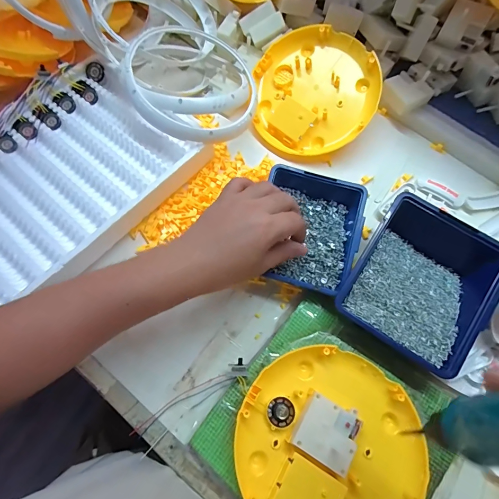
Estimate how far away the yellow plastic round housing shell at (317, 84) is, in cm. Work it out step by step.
Edge pixels: (317, 24), (317, 159)
Real span ≈ 20.1 cm
Span in pixels = 159 - 24 = 135 px
Focal length ≈ 320 px
Depth = focal length · real span / span in pixels = 320 · 20.1 / 135 = 47.6 cm
